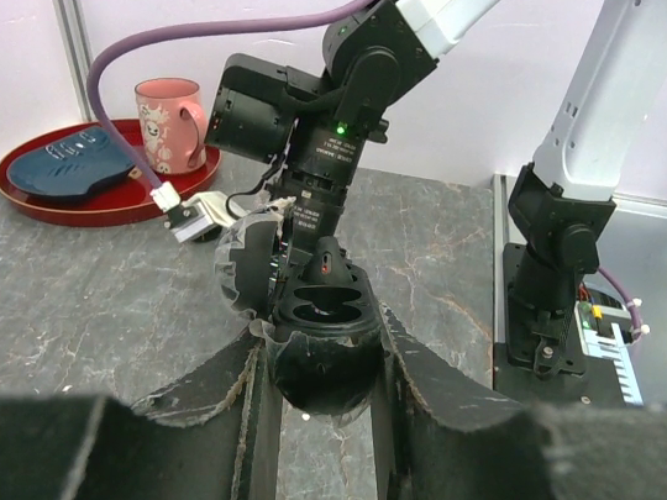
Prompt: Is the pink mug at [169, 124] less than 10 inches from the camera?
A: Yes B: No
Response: B

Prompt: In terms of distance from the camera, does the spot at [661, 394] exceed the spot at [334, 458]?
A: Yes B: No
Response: A

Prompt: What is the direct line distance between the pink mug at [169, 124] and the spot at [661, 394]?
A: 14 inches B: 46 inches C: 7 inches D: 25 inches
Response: D

